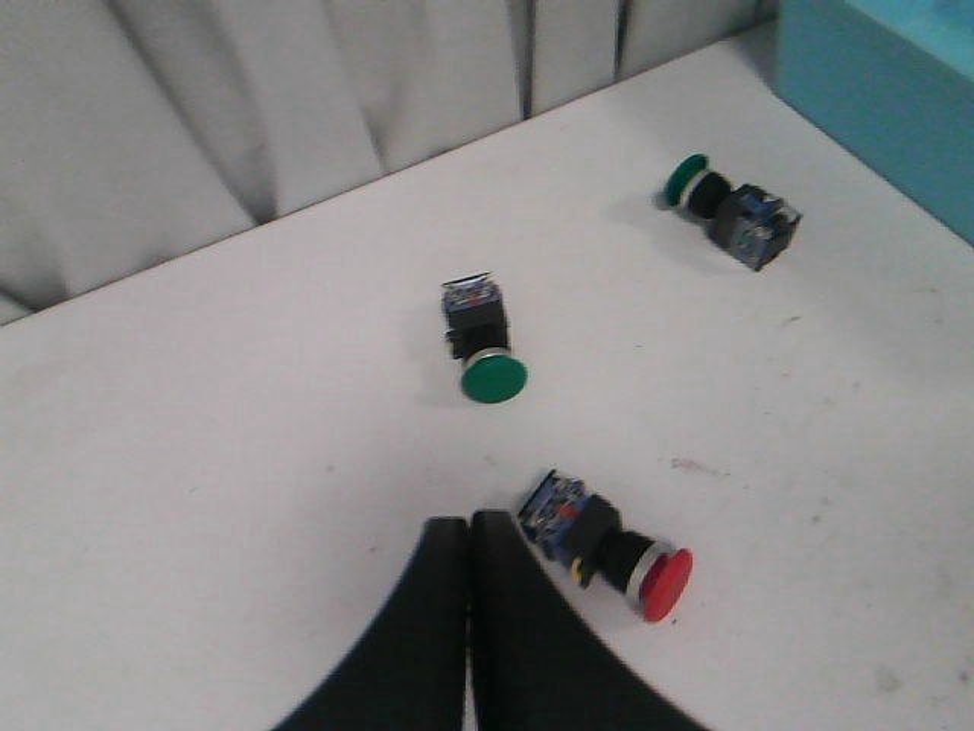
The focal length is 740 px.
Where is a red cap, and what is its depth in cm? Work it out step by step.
Location: (664, 582)
Opposite edges: (646, 618), (680, 550)
Apparent size = √((680 − 646)² + (618 − 550)²) = 76 px
True size ≈ 3.5 cm
Distance = focal length × true size / apparent size = 740 × 3.5 / 76 = 34.1 cm
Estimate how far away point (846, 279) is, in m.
0.466
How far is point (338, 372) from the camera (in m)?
0.470
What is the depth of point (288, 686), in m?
0.364
